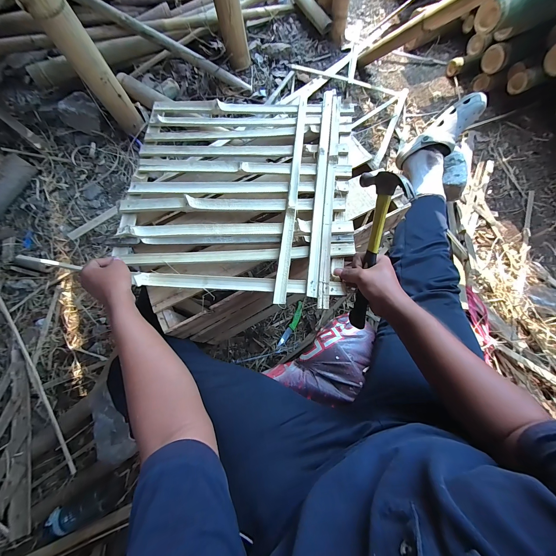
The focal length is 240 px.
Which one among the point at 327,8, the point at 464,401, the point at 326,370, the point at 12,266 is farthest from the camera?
the point at 327,8

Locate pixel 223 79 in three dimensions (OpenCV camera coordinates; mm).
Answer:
(-235, -853, 1052)

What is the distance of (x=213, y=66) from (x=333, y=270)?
3.547 ft

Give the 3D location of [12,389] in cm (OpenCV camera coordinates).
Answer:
(-77.0, 32.2, 71.0)

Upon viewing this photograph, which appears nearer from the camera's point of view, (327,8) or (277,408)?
(277,408)

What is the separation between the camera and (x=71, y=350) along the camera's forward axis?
79.0cm

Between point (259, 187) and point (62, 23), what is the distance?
2.473 feet

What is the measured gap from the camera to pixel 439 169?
75.5cm

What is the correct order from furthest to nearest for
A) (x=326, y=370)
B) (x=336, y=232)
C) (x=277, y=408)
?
(x=326, y=370) → (x=336, y=232) → (x=277, y=408)

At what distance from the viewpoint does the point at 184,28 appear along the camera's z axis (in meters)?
1.001

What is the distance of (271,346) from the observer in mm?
797

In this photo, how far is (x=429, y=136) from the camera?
764mm

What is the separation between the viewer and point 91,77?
0.800m

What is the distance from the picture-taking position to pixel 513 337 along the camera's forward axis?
75.7 centimetres

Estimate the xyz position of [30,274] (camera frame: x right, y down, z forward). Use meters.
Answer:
(-0.879, -0.012, 0.868)

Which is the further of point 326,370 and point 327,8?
point 327,8

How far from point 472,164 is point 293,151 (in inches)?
34.20

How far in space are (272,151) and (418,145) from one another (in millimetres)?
508

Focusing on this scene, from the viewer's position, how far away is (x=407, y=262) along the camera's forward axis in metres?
0.617

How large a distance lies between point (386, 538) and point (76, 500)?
82.8cm

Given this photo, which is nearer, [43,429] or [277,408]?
[277,408]

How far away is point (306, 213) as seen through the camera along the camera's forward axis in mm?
501

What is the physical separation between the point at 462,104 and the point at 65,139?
1.454 m
